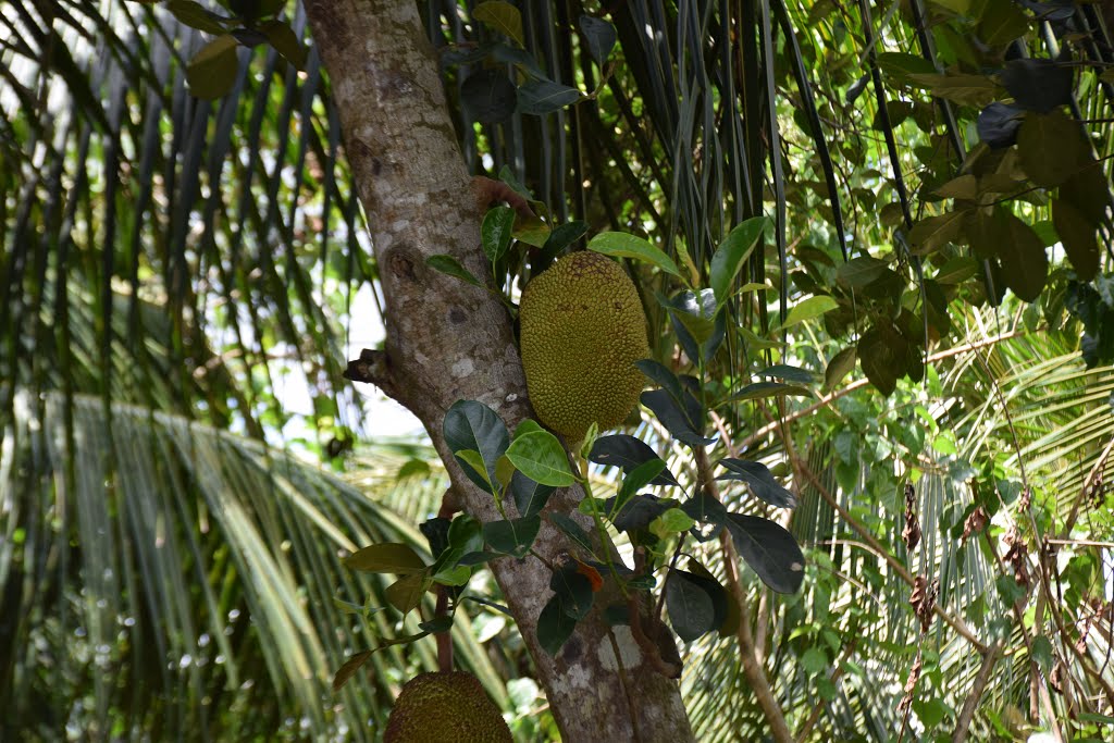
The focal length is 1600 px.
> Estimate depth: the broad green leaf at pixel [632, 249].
~2.36 m
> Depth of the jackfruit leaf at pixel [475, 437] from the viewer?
~2.29 m
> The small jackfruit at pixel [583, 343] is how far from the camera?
~2.41 m
